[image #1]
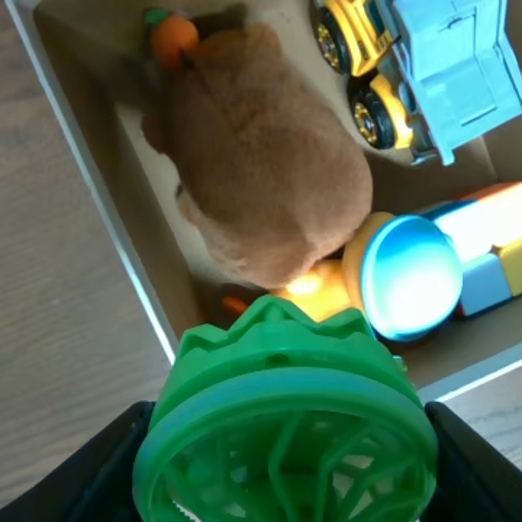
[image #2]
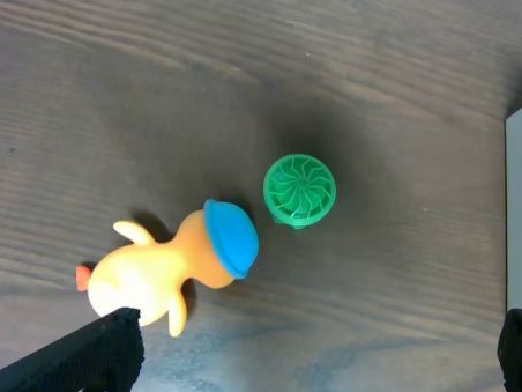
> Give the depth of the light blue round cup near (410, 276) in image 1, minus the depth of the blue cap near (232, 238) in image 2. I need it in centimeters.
-4.0
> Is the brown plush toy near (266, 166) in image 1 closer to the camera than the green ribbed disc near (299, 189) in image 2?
yes
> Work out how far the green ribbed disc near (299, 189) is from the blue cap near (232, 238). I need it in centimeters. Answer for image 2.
6.0
